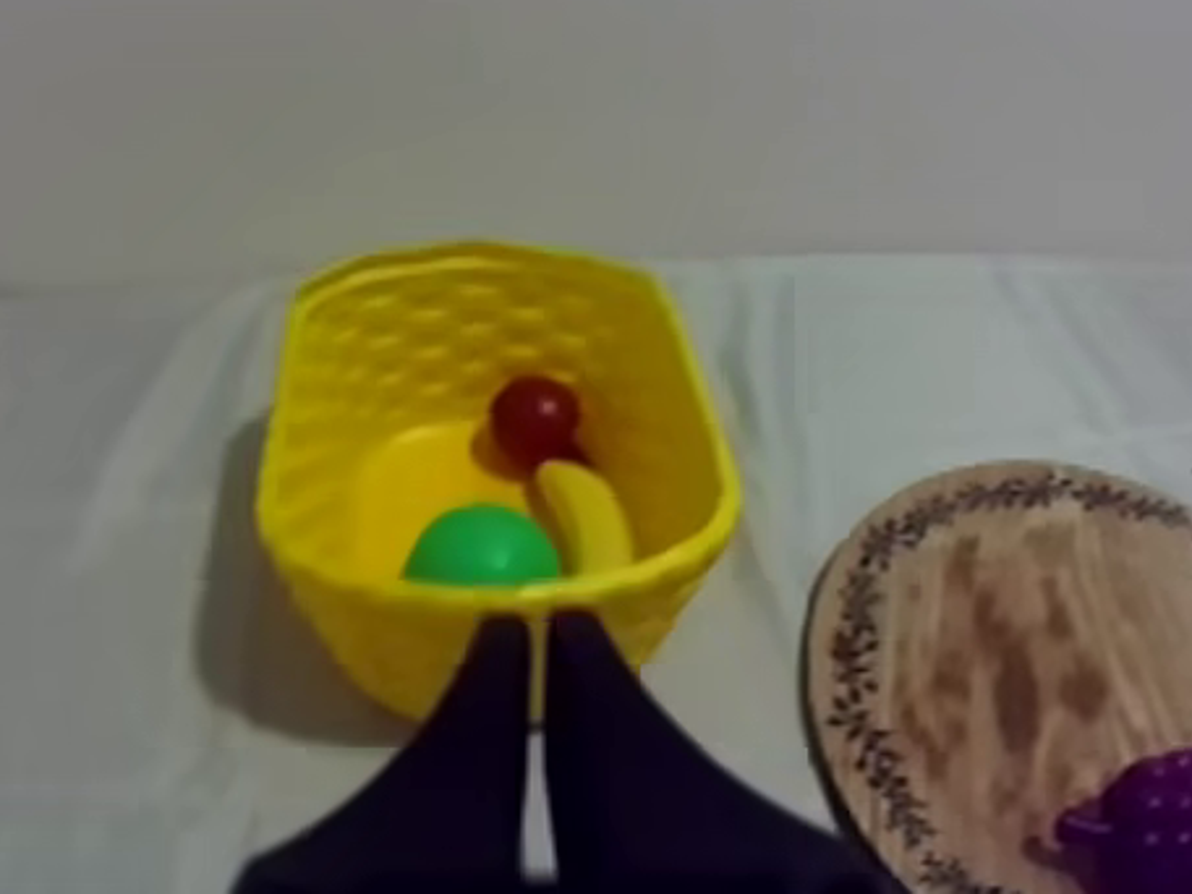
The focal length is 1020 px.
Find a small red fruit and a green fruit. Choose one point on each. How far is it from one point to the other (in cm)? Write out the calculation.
Small red fruit: pixel (534, 414), depth ≈ 53.1 cm
Green fruit: pixel (479, 547), depth ≈ 43.0 cm
Gap in the image plane ≈ 6.2 cm
Depth gap = 53.1 - 43.0 = 10.1 cm
Distance = sqrt(gap in the image plane^2 + depth gap^2) = sqrt(6.2^2 + 10.1^2) = 11.9 cm
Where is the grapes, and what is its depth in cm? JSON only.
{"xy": [1175, 814], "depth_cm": 32.9}
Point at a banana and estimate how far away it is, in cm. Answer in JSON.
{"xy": [584, 518], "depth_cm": 47.7}
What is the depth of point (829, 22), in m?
0.620
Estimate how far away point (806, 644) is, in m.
0.447
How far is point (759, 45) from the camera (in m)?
0.631
